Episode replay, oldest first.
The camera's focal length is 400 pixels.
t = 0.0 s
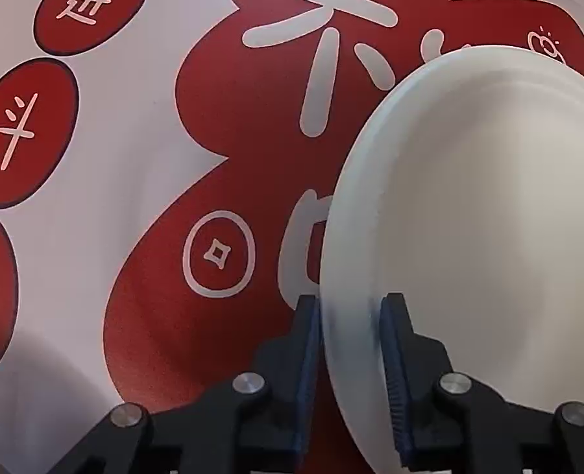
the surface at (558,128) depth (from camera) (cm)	16
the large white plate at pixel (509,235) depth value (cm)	15
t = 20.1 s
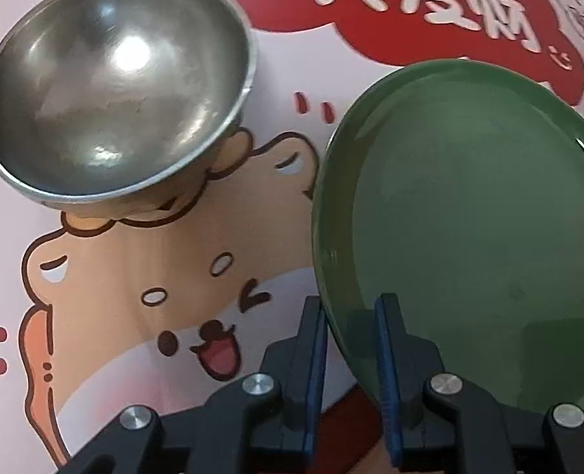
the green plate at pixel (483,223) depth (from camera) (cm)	15
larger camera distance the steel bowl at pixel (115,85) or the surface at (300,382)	steel bowl at pixel (115,85)
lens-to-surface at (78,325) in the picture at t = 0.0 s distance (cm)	12
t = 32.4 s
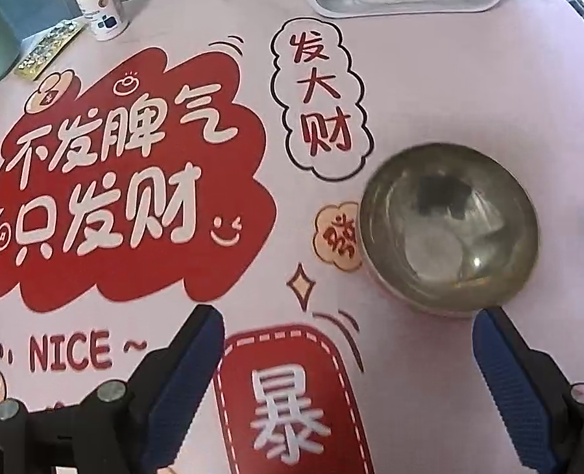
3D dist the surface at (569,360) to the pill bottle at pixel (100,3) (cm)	60
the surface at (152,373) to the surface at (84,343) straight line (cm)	25
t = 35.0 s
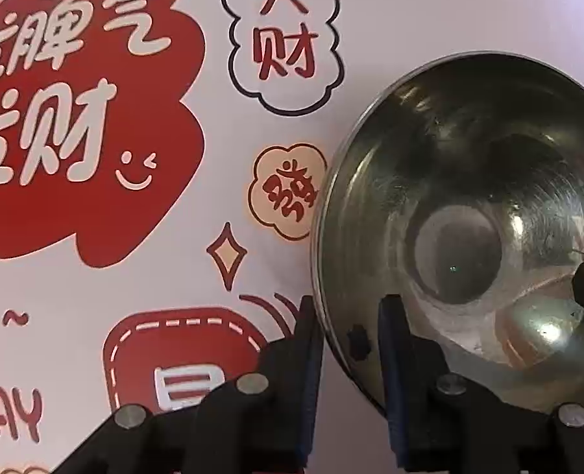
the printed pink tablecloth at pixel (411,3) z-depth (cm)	27
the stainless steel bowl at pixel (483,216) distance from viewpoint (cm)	14
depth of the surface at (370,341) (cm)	12
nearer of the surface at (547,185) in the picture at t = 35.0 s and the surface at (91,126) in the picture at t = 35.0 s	surface at (547,185) in the picture at t = 35.0 s
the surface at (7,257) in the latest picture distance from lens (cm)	20
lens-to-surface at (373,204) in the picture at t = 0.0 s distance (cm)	13
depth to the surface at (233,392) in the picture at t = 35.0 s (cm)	8
